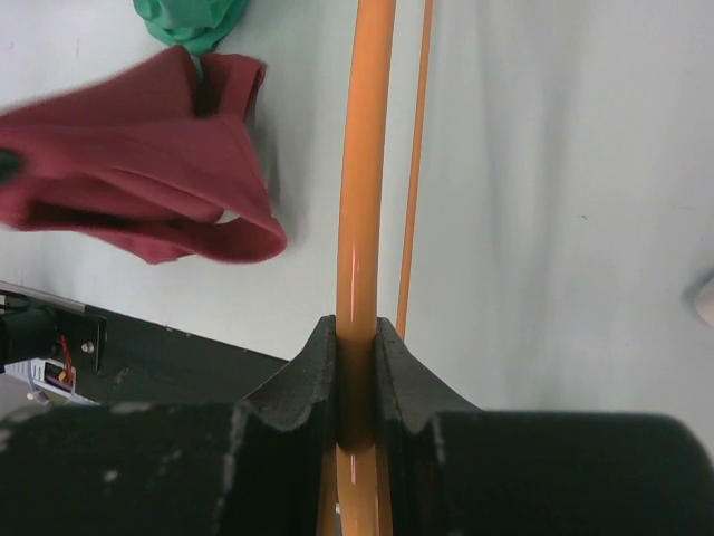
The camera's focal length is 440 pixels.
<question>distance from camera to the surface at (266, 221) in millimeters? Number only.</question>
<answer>372</answer>
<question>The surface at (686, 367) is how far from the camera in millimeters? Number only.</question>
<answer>295</answer>
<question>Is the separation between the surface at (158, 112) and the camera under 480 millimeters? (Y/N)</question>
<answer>Y.</answer>
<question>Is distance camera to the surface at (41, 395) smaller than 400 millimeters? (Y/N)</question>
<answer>N.</answer>
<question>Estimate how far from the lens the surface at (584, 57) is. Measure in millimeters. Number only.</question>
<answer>312</answer>
